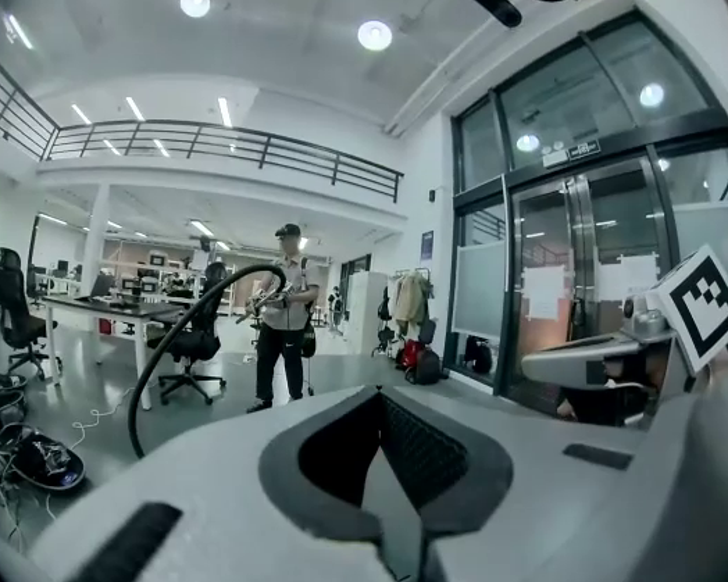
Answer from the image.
the spot at pixel (x=489, y=384) or the person at (x=289, y=313) nearer camera: The person at (x=289, y=313)
the spot at pixel (x=288, y=192) depth: 10 ft
the person at (x=289, y=313) → the spot at pixel (x=489, y=384) length: 8 ft
the spot at pixel (x=500, y=313) depth value: 8 ft
depth of the spot at pixel (x=442, y=209): 10 ft
